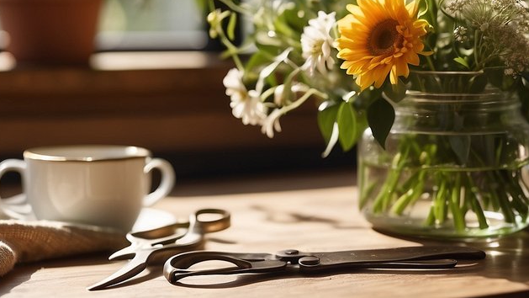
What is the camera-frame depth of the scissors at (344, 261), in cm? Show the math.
Edge pixels: (163, 271), (484, 251)
True span across the line of sight ~ 30.0 cm
Span in the image = sqrt((484 - 163)**2 + (271 - 251)**2) = 322 px
Focal length ~ 1100 px
Depth = focal length * true span / span in the image = 1100 * 30.0 / 322 = 102.5 cm
